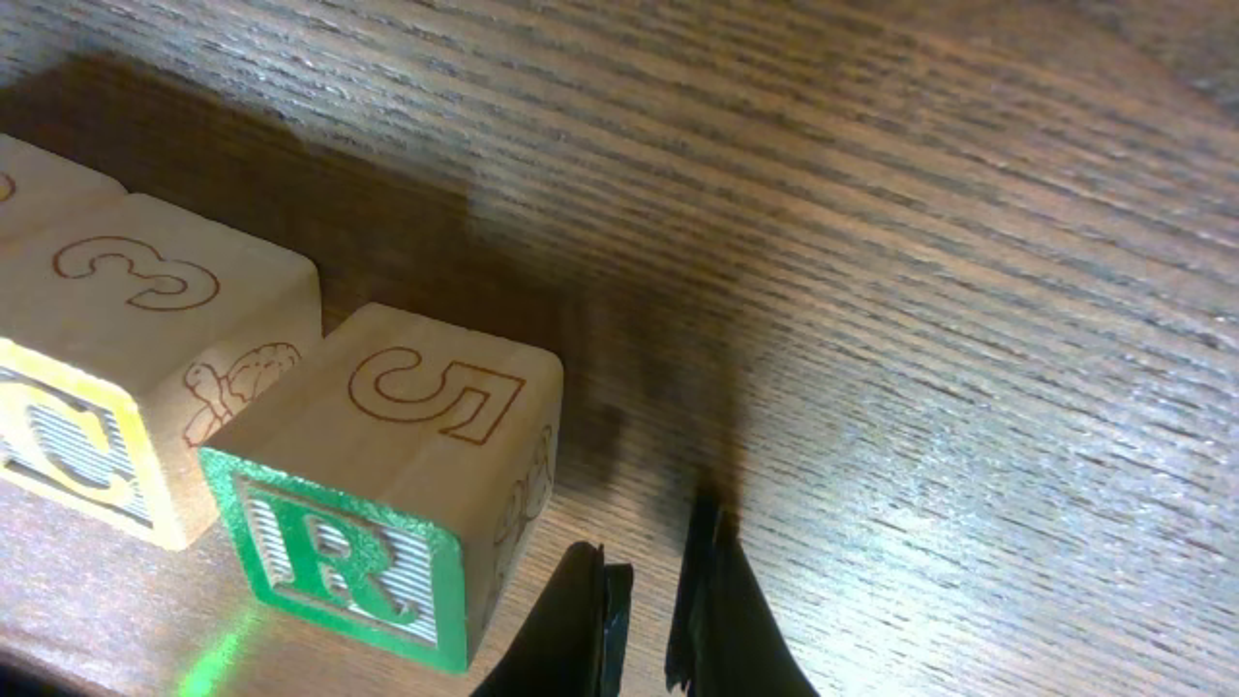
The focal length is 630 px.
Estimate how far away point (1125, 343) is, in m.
0.063
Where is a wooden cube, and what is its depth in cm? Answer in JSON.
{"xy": [53, 190], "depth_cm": 8.2}
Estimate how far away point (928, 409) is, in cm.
7.4
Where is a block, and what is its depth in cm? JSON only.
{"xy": [161, 316], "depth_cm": 7.1}
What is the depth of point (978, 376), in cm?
6.9
